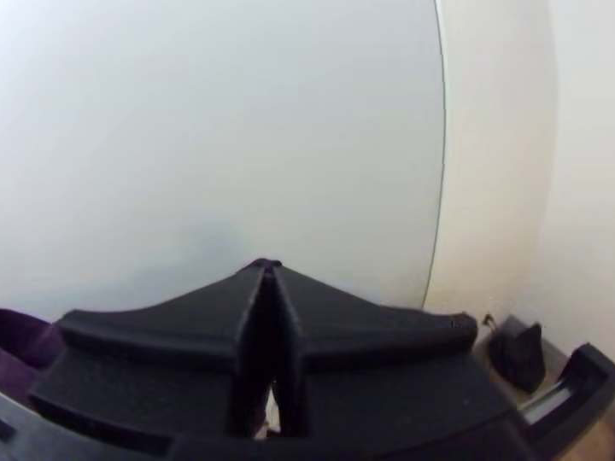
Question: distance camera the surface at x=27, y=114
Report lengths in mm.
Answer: 272

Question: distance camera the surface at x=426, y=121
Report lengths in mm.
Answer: 596

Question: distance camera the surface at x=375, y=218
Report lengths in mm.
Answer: 634

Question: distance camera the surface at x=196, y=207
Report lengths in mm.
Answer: 463

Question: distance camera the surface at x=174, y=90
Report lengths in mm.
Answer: 373

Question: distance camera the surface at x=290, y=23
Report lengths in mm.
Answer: 400

